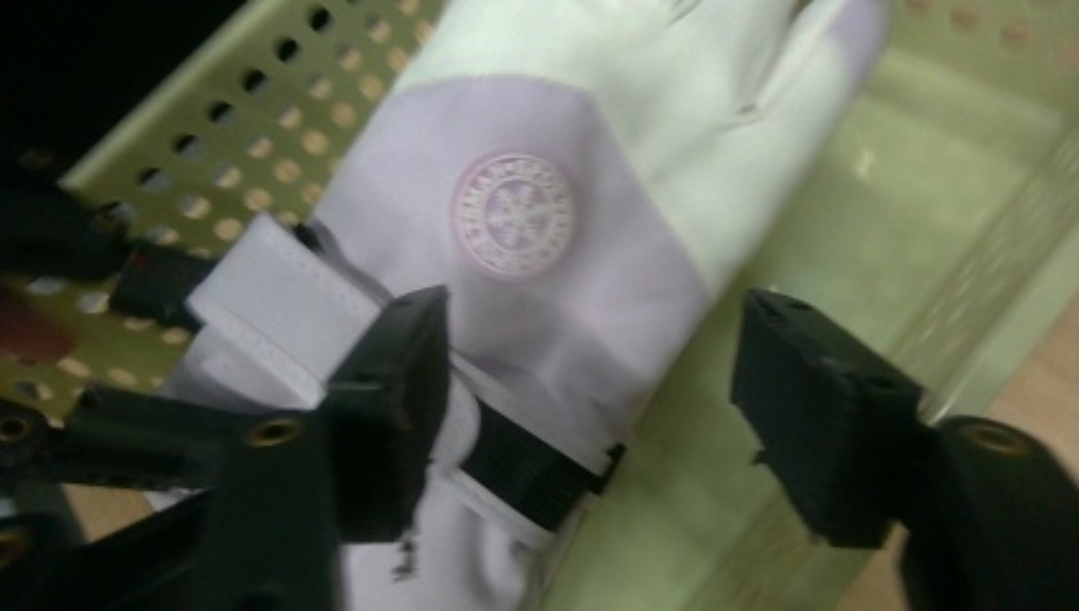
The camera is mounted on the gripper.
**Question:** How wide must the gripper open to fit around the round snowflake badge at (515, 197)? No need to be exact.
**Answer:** 3 centimeters

